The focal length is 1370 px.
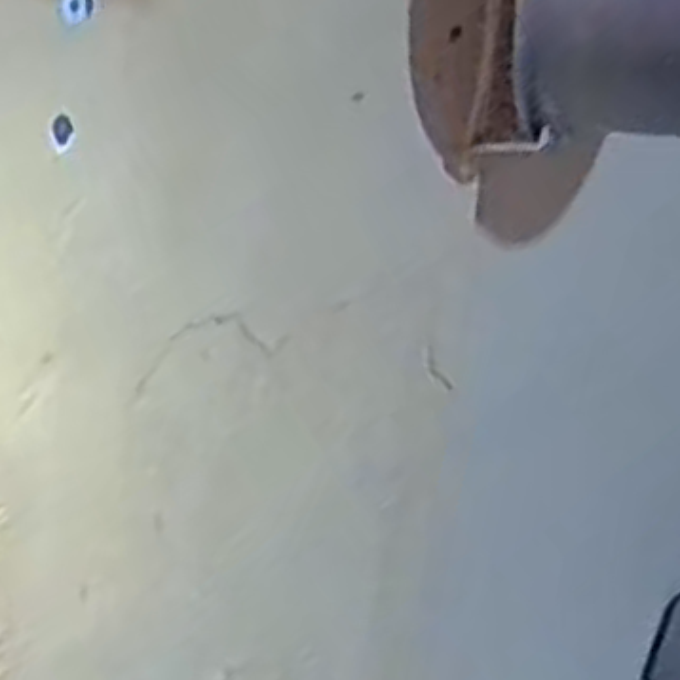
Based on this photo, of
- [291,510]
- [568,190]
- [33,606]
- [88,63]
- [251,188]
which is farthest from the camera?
[568,190]

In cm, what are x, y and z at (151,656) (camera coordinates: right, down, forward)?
(-12.2, 20.4, 88.7)

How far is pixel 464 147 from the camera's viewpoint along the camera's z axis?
3.377ft

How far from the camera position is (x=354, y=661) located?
41.59 inches

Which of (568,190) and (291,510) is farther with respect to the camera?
(568,190)

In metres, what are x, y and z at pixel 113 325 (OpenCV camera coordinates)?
(-0.128, -0.008, 0.766)

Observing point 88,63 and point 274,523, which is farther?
point 274,523

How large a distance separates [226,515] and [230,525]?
0.041 feet

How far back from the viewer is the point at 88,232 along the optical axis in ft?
2.394

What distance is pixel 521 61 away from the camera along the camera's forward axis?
0.911 m

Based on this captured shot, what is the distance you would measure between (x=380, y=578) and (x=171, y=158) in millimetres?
448

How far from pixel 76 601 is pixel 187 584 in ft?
0.357

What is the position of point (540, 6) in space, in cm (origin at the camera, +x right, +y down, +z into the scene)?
(15.3, -25.4, 103.9)

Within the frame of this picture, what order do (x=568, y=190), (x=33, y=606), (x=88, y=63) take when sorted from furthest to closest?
(x=568, y=190), (x=33, y=606), (x=88, y=63)

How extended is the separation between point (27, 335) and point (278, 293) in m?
0.228

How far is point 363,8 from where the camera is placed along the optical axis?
2.985 ft

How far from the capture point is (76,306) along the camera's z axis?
738mm

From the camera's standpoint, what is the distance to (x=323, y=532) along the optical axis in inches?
39.64

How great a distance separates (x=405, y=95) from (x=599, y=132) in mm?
269

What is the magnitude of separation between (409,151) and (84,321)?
1.089 feet

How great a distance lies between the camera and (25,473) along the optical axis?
747 mm

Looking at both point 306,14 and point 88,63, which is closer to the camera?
point 88,63

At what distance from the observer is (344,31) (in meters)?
0.906
